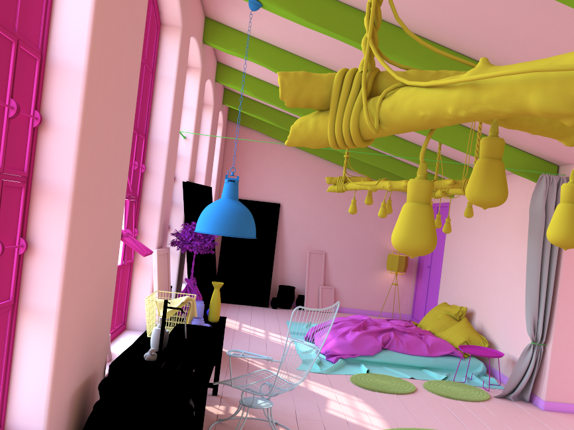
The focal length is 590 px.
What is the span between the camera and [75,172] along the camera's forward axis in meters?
2.84

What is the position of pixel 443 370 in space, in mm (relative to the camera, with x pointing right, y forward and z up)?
(2212, 8200, -2197)

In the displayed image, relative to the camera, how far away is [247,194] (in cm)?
1264

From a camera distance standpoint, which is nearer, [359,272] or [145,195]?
[145,195]

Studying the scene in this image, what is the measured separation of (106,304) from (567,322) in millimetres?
5458

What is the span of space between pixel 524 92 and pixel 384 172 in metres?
11.8

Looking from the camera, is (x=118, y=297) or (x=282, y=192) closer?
(x=118, y=297)

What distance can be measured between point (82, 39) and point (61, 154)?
21.9 inches

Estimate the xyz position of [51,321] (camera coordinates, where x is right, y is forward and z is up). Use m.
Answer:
(-1.13, 2.83, -0.51)

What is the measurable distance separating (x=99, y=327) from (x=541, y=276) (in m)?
5.31

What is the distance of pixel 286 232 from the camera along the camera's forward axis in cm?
1268

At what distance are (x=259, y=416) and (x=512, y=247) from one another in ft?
15.1

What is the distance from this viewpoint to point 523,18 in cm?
402

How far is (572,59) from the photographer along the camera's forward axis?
961 mm

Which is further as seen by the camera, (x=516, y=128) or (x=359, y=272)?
(x=359, y=272)

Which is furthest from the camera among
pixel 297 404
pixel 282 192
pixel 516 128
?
pixel 282 192

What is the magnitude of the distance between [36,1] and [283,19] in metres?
3.60

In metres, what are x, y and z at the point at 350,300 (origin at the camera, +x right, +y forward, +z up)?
(1.39, 12.75, -1.86)

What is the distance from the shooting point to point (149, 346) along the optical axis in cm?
447

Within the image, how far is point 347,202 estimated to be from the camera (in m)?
12.7

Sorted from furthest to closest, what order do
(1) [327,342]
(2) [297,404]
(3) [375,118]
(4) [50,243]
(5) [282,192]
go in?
(5) [282,192]
(1) [327,342]
(2) [297,404]
(4) [50,243]
(3) [375,118]

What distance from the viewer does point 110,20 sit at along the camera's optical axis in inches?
122

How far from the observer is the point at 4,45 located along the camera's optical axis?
7.98 ft
